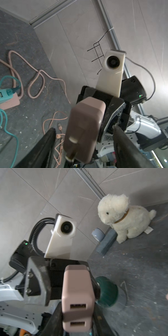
Are my finger tips less than 3.9 inches off from the teal charger located at (x=0, y=97)? (yes/no)
no

